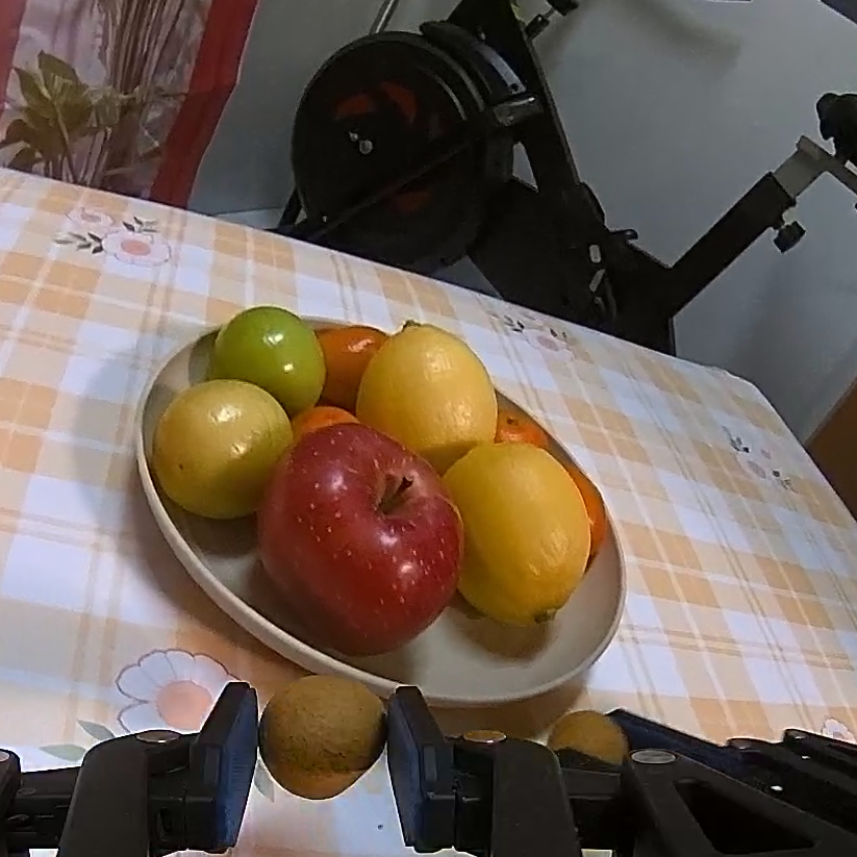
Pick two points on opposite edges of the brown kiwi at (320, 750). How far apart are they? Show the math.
True size ≈ 2.5 cm
Opposite edges: (319, 800), (324, 675)
Size in the image = √((324 − 319)² + (800 − 675)²) = 125 px
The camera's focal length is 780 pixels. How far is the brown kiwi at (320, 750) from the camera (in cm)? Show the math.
Depth = focal length × true size / size in the image = 780 × 2.5 / 125 = 15.6 cm
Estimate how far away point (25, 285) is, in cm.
33.4
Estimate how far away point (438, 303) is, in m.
0.47
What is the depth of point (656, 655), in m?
0.30
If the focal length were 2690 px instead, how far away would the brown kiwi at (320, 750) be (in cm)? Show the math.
Depth = focal length × true size / size in the image = 2690 × 2.5 / 125 = 53.8 cm
